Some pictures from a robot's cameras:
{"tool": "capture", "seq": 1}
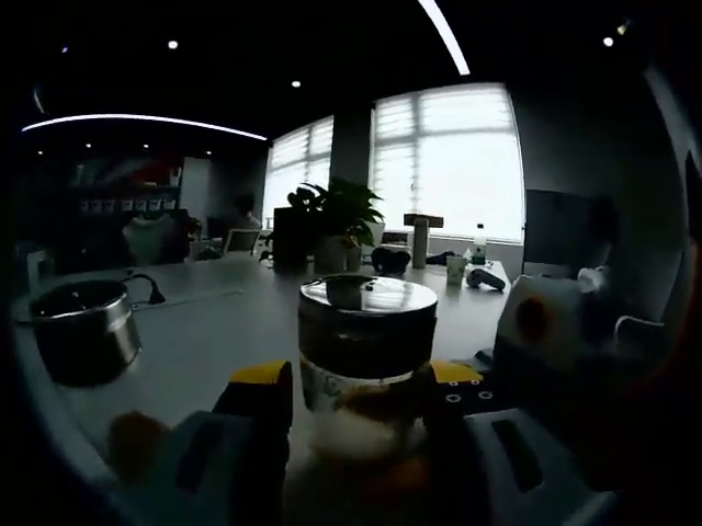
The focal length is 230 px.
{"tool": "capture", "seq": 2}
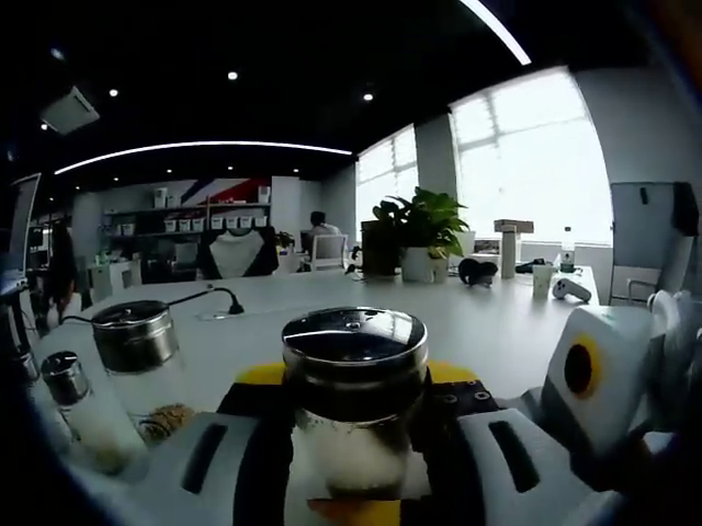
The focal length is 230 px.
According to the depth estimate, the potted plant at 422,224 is 82.3 cm from the camera.
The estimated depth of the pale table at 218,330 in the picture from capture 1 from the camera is 27.9 cm.
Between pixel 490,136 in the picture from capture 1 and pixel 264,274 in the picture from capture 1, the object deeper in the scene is pixel 490,136 in the picture from capture 1.
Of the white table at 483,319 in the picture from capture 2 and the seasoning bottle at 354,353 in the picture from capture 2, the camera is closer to the seasoning bottle.
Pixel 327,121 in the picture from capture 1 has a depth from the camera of 298.4 cm.
